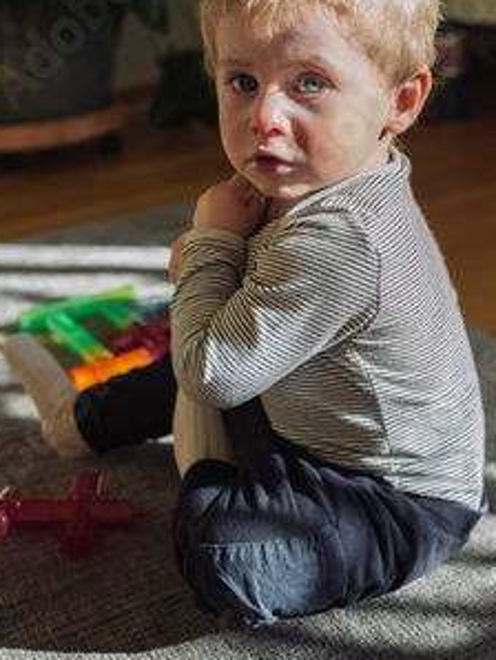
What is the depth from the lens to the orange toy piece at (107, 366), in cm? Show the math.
Edges: (73, 382), (149, 351)
Physical size across the line of sight: about 10.3 cm
Size in pixels = sqrt((149 - 73)^2 + (382 - 351)^2) = 82 px
Focal length: about 1010 px
Depth = focal length * physical size / size in pixels = 1010 * 10.3 / 82 = 126.9 cm
